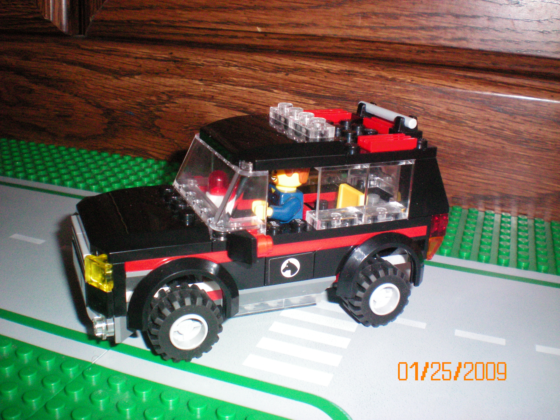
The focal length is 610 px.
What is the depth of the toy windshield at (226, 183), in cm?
19.0
